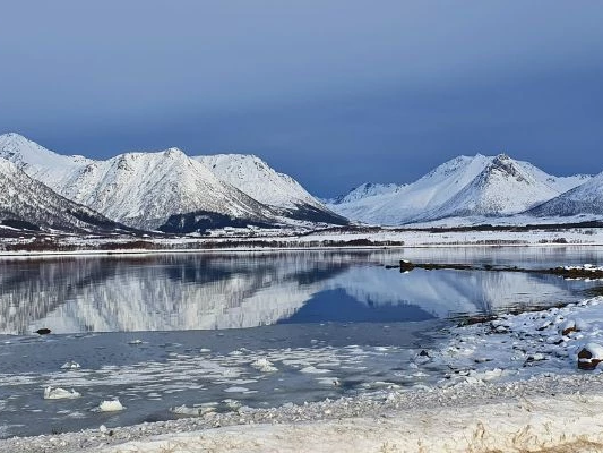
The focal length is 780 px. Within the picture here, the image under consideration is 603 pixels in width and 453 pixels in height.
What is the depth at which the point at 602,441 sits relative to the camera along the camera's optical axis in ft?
45.2

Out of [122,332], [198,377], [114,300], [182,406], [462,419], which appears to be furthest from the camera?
[114,300]

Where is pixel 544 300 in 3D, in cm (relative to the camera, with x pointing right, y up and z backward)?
(1615, -492, -5137)

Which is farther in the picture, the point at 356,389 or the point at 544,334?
the point at 544,334

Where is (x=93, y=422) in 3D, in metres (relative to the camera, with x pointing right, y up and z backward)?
(-5.12, -4.83, -19.17)

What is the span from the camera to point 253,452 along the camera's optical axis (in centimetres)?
1228

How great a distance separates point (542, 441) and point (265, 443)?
4.89 meters

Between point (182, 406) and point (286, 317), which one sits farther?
point (286, 317)

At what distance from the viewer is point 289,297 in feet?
187

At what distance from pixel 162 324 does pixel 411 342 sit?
14299mm

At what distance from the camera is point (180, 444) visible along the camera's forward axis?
40.7 ft

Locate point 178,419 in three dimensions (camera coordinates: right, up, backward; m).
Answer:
(-2.92, -4.56, -18.41)

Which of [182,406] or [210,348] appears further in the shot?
[210,348]

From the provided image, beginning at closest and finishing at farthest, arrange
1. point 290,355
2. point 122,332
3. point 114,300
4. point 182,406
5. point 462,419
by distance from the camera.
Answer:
point 462,419, point 182,406, point 290,355, point 122,332, point 114,300

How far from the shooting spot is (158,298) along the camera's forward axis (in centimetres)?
5682

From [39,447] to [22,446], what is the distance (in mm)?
561

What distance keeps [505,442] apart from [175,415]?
9441 millimetres

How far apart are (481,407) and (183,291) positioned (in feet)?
163

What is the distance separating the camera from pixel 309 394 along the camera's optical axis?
73.4 feet

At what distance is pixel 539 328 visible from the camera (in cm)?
3459

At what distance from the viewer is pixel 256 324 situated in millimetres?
40563

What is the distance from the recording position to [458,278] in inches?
2968

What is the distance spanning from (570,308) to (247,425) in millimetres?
29807
